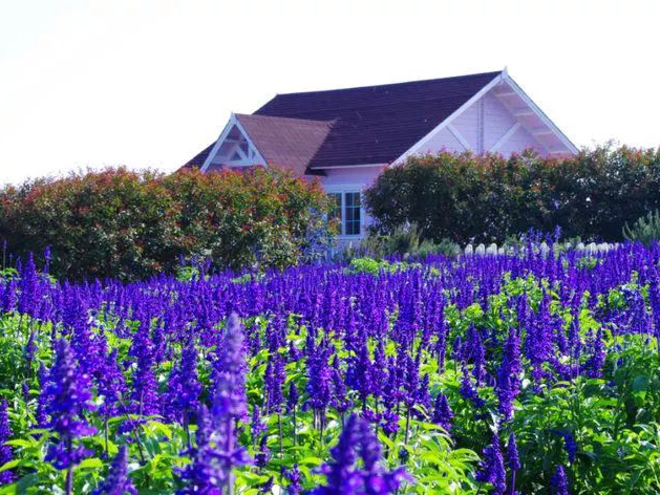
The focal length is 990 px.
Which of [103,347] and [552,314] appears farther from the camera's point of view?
[552,314]

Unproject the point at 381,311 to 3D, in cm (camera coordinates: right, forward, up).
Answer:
(41, 786, -51)

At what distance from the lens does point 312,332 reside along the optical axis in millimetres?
7159

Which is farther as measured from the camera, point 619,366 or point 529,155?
point 529,155

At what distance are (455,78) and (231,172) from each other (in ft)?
55.0

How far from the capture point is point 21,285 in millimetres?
10104

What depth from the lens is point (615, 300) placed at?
10.2m

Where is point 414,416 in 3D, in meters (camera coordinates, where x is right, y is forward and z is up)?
(0.49, 5.70, -0.97)

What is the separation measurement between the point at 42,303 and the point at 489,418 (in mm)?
3782

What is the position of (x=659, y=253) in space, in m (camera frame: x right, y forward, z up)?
(4.89, 14.74, -0.09)

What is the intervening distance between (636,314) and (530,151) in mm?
20438

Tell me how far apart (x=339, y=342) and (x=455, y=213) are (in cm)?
1987

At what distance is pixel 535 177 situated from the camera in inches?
1068

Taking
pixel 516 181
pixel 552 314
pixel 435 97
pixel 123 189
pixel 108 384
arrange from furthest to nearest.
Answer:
pixel 435 97 → pixel 516 181 → pixel 123 189 → pixel 552 314 → pixel 108 384

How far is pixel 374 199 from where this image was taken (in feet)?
92.6

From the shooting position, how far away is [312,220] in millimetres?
23184

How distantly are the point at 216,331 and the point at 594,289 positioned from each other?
4407 millimetres

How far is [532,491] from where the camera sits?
6.43 m

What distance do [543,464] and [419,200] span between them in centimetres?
2155

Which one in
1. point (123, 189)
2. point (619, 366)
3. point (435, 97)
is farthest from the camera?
point (435, 97)

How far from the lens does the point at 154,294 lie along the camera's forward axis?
11.4 m

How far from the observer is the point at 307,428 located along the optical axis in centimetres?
553

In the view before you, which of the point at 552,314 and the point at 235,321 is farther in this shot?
the point at 552,314
